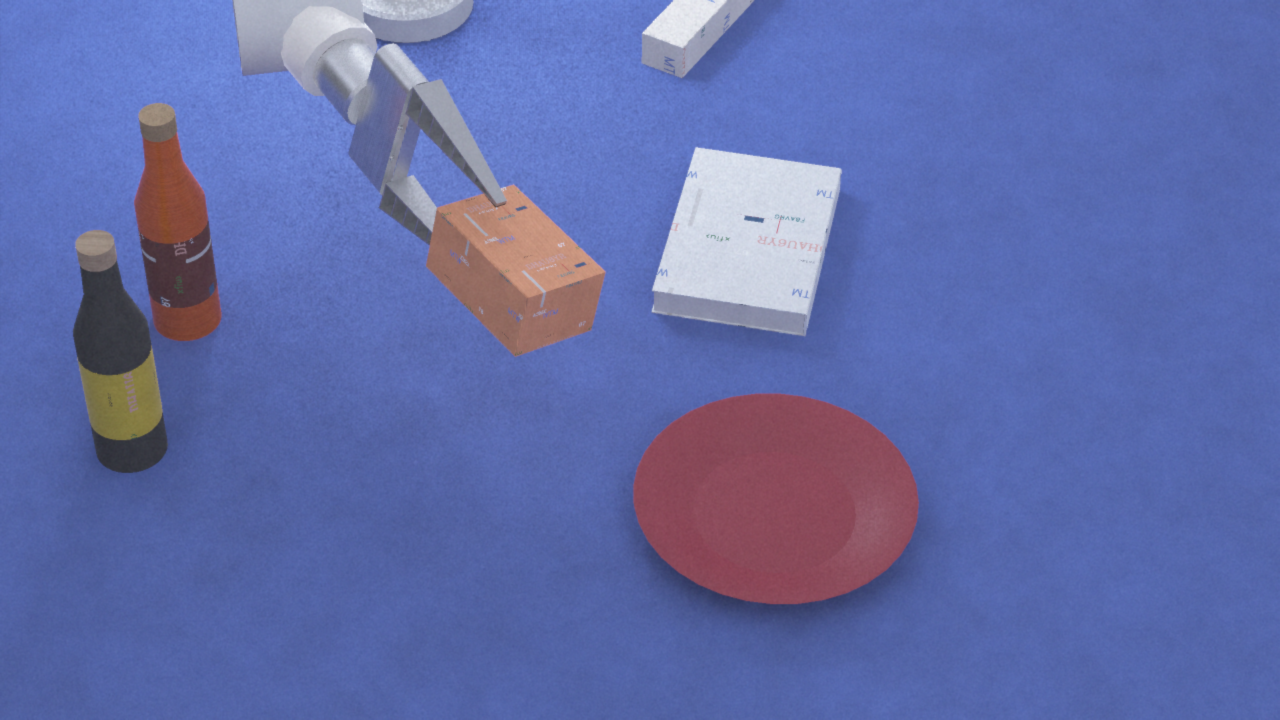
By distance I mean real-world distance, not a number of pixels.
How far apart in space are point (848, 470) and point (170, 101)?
0.800 meters

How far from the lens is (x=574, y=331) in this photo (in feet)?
6.777

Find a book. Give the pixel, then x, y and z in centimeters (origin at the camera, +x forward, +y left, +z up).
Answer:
[747, 241], at (229.3, -9.7, 10.7)

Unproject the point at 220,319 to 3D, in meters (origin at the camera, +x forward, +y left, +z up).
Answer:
(2.247, 0.372, 0.036)

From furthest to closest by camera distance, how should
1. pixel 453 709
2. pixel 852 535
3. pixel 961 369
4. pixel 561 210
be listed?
1. pixel 561 210
2. pixel 961 369
3. pixel 852 535
4. pixel 453 709

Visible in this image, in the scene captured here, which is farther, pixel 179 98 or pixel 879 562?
pixel 179 98

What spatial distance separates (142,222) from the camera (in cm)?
214.3

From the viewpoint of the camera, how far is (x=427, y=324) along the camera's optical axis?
7.377 ft

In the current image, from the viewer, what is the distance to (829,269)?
2.308m

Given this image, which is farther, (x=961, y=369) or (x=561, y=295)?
(x=961, y=369)

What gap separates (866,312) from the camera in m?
2.268

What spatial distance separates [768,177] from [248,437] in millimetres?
551

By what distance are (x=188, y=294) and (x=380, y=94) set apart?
9.76 inches

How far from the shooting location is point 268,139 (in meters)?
2.429

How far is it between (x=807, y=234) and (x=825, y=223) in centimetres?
2.3

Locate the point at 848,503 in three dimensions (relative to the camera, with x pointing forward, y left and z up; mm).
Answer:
(2097, -173, -119)

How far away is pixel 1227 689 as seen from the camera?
1.968 m

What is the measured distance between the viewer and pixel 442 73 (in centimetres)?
250.6
